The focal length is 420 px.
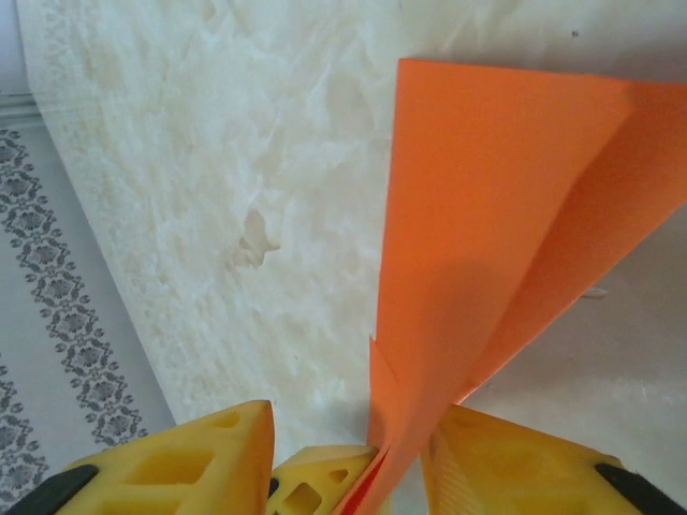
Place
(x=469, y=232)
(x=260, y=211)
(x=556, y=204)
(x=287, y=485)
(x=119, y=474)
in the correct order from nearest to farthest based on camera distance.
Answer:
(x=119, y=474) → (x=556, y=204) → (x=469, y=232) → (x=287, y=485) → (x=260, y=211)

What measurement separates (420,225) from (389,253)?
0.073 feet

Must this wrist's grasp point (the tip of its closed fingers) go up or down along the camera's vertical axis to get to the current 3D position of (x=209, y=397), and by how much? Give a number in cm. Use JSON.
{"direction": "down", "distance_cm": 10.2}

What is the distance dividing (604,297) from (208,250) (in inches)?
9.64

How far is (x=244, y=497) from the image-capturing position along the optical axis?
0.070 m

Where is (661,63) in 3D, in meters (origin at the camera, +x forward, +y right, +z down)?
(0.078, 0.059, -0.037)

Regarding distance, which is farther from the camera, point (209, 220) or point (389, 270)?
point (209, 220)

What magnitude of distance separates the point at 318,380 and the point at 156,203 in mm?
215

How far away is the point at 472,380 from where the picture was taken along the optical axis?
133mm

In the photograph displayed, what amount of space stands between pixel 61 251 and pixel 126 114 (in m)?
0.457

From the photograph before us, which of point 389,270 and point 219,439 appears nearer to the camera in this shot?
point 219,439

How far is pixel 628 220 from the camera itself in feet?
0.286

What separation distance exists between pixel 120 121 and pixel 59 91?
22.5cm

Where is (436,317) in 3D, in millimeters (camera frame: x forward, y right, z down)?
(133, 29, 17)

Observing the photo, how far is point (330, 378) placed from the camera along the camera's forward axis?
8.55 inches

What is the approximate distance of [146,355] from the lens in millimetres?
699

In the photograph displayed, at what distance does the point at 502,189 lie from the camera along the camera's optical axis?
10.2 cm

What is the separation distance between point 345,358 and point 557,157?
0.449ft

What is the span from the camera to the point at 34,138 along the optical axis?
69.3 cm

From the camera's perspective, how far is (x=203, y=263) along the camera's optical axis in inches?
12.12

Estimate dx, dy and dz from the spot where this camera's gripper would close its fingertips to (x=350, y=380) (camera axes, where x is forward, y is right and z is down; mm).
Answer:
(110, 3, 21)

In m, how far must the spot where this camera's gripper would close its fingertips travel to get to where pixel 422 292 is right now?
0.056

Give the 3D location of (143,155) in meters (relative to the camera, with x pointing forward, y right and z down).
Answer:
(0.331, -0.158, -0.085)

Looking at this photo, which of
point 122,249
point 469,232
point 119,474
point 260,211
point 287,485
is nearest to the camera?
point 119,474

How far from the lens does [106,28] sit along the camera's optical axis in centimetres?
30.0

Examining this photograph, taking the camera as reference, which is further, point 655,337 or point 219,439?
point 655,337

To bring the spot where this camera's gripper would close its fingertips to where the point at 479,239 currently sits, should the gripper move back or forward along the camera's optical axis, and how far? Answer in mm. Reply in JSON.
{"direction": "forward", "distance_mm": 19}
